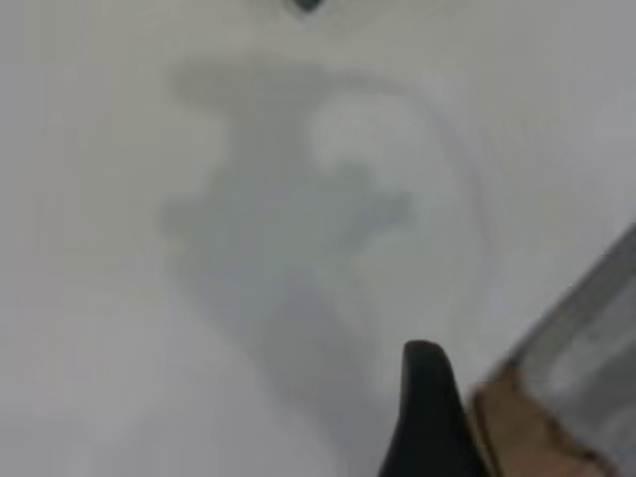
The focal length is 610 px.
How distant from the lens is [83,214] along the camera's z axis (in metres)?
0.400

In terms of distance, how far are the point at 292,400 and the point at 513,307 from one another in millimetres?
178

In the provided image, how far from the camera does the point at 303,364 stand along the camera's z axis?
1.465 feet

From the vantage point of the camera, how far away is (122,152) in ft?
1.288

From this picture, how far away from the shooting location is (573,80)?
0.412 m

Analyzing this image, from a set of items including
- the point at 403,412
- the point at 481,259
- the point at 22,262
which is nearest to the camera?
the point at 403,412

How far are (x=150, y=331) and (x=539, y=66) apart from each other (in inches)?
12.56

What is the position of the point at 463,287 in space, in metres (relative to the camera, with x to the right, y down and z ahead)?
(0.101, 0.031, 0.444)

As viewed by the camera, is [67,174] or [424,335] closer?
[67,174]

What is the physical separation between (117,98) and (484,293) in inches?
11.19

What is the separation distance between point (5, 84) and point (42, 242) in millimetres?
101

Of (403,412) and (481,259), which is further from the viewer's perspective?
(481,259)

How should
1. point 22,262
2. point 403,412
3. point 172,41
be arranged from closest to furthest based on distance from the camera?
point 403,412 → point 172,41 → point 22,262

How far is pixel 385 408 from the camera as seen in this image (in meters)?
0.099

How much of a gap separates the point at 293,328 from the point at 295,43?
195 mm

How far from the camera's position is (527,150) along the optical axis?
42.1cm

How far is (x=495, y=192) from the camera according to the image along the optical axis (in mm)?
427

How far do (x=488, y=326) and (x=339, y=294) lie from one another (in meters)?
0.116

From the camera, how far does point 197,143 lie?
1.299 ft

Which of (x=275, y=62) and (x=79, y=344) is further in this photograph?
(x=79, y=344)

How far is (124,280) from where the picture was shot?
415 mm

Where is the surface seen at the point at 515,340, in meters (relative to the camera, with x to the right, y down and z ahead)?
(0.143, 0.071, 0.460)

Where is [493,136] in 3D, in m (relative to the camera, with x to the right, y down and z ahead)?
(0.115, -0.074, 0.416)
